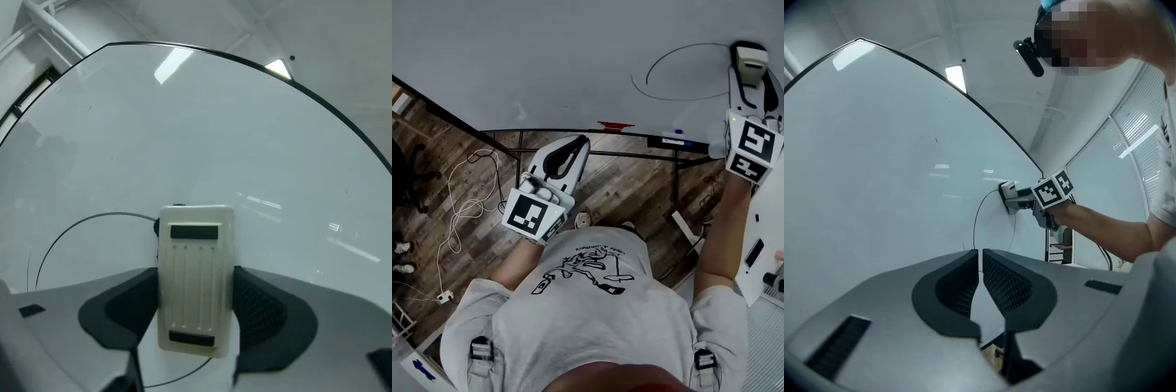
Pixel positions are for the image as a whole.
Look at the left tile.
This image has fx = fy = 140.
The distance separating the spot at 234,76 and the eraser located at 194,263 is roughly 287 millimetres.
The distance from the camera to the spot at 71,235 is 126 millimetres.
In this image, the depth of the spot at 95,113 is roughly 184 millimetres.
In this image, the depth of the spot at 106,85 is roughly 209 millimetres.
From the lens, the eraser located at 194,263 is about 87 millimetres away.
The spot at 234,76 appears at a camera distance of 201 millimetres.
